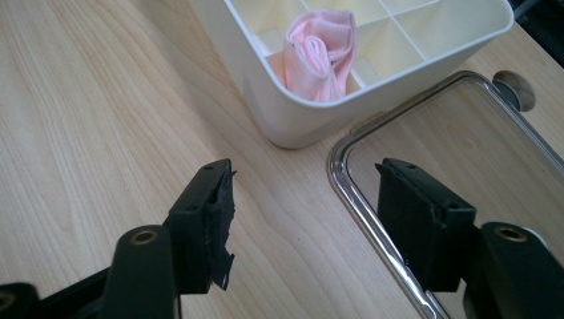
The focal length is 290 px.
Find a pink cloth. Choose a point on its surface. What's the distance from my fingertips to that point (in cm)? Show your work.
Where the fingertips would meet: pixel (304, 176), depth ≈ 11.2 cm
Pink cloth: pixel (319, 47), depth ≈ 18.3 cm
Ahead = object depth - fingertip depth = 18.3 - 11.2 = 7.1 cm
Right of the fingertips ≈ 1.6 cm
Down from the fingertips ≈ -7.8 cm
Straight-line distance = √(ahead² + right² + down²) = √(7.1² + 1.6² + (-7.8)²) = 10.7 cm
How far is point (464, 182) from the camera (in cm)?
24.2
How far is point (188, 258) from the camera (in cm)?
7.0
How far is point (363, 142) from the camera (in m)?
0.236
